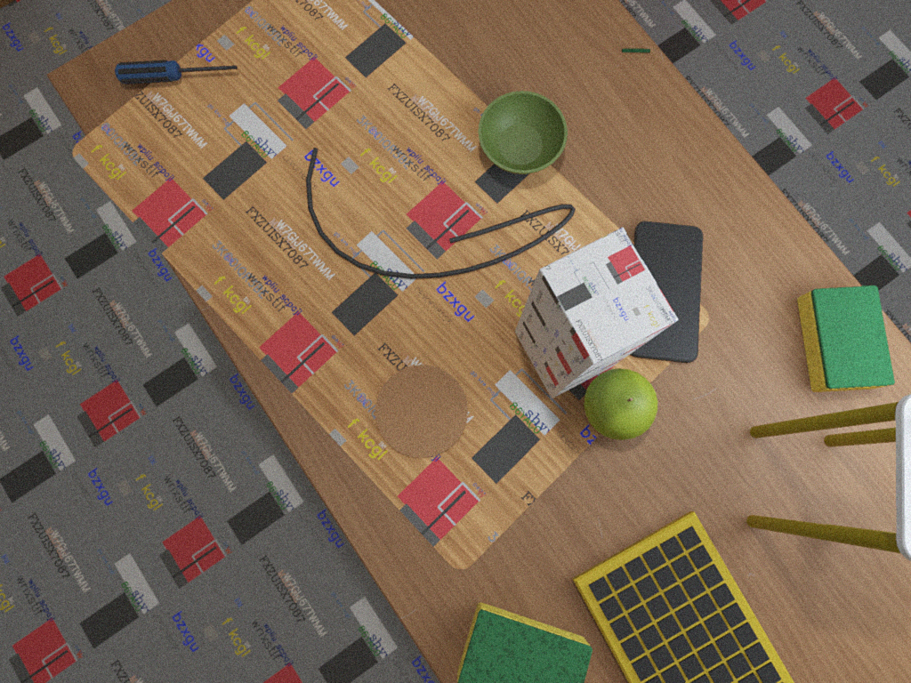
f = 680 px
- the screwdriver located at (x=157, y=71) z distance from camera (centimeters): 72
- the phone located at (x=678, y=284) distance from lens (centimeters): 68
- the bowl located at (x=522, y=132) distance from viewpoint (centimeters): 72
- the surface at (x=8, y=224) or the surface at (x=686, y=620) farther away: surface at (x=8, y=224)
